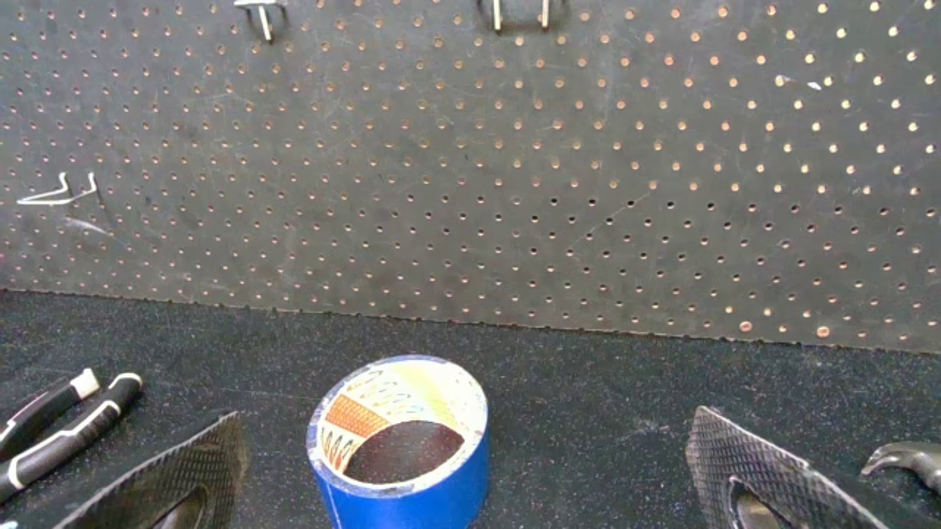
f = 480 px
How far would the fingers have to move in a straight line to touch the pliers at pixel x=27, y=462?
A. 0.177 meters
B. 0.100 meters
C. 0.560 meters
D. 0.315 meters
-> D
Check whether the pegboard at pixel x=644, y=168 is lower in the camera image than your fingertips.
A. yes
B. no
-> B
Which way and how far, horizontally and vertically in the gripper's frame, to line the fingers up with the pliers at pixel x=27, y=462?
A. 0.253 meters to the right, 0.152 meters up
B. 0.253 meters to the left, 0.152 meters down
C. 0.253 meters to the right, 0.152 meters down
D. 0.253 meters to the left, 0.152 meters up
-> B
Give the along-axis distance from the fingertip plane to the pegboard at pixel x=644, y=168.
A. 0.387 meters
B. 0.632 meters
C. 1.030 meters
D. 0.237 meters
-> D
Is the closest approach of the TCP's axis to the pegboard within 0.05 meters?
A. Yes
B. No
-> B
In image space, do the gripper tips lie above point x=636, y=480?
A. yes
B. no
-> A
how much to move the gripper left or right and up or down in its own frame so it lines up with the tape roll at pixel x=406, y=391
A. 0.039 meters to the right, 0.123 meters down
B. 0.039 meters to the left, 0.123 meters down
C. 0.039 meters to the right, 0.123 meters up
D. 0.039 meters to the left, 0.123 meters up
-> B
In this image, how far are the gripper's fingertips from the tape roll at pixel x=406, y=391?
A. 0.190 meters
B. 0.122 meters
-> A
